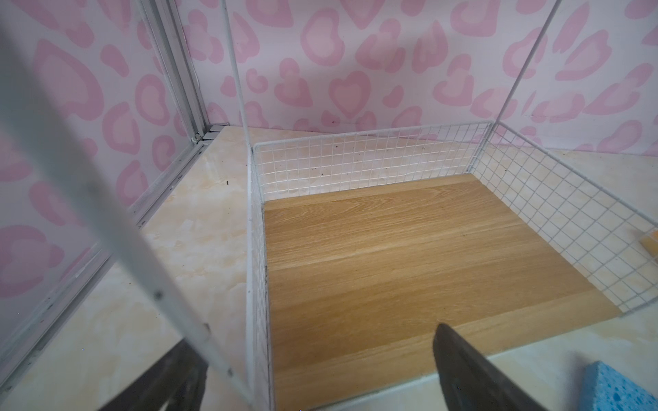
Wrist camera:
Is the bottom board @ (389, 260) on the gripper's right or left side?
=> right
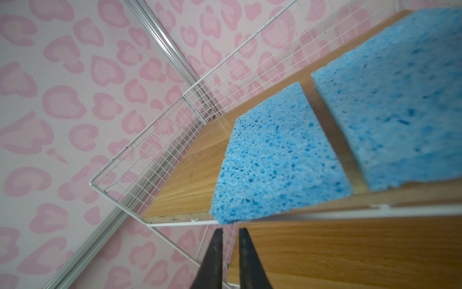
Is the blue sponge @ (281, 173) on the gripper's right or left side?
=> right
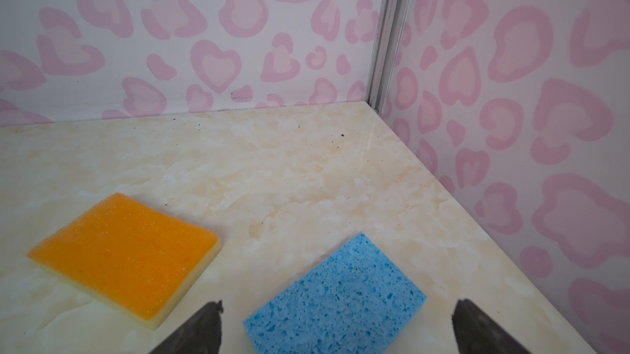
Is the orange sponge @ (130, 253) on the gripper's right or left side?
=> left
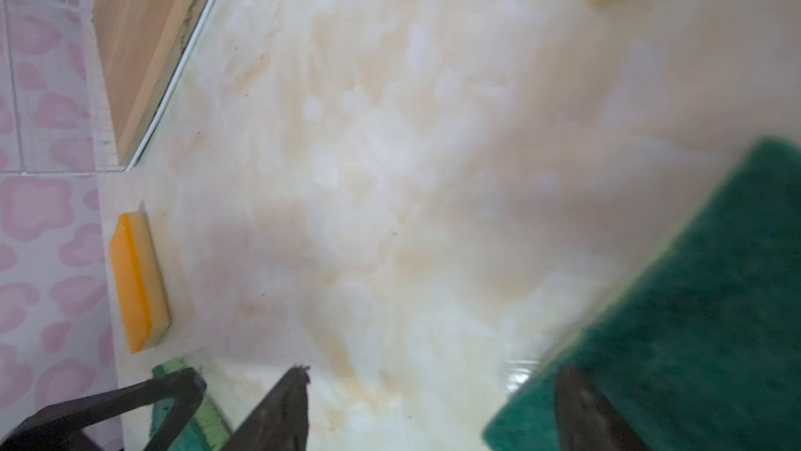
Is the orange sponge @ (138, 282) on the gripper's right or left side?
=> left
